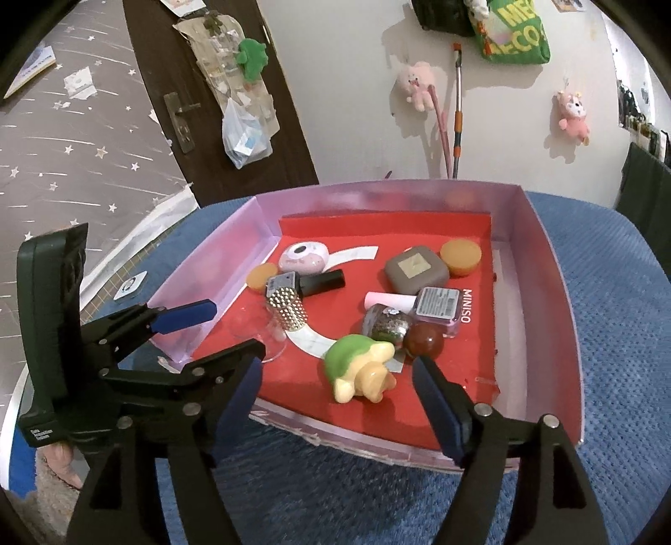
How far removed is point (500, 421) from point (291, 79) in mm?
1575

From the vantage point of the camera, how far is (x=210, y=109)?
2.430 ft

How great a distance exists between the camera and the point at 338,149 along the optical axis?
1300 mm

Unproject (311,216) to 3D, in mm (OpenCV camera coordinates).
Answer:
(-30, -91, 304)

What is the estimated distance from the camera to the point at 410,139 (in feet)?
3.584

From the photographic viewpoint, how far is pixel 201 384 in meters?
0.109

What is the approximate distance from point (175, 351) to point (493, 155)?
1.362m

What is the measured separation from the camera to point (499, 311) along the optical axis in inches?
6.90

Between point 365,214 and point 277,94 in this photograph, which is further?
point 277,94

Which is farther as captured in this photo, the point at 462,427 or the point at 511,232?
the point at 511,232

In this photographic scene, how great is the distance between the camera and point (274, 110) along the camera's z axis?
100.8cm

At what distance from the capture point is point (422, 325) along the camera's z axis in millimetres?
161

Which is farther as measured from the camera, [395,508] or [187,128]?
[187,128]

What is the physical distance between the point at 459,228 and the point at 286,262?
0.592ft

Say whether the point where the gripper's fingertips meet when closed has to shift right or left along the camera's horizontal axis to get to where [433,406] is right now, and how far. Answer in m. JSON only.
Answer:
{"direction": "right", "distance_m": 0.036}

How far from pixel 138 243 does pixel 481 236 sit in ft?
2.708

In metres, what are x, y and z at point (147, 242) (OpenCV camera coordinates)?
(-0.573, -0.147, 0.618)

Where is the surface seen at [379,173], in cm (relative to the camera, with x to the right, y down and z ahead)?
(24.3, -66.0, 132.0)

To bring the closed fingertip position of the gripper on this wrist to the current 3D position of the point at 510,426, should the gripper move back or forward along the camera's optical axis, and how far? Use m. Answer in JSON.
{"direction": "back", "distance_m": 0.066}

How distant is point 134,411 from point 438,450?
15.9 cm

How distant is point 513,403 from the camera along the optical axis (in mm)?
124

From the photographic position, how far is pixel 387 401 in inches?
6.04

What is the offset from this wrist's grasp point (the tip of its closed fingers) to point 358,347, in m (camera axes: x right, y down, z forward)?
(0.012, -0.003, 0.021)

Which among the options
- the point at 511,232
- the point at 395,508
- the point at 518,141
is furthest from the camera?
the point at 518,141

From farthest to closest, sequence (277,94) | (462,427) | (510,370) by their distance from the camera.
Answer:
1. (277,94)
2. (510,370)
3. (462,427)

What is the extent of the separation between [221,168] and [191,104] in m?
0.314

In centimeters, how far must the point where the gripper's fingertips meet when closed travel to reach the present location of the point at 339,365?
2.2
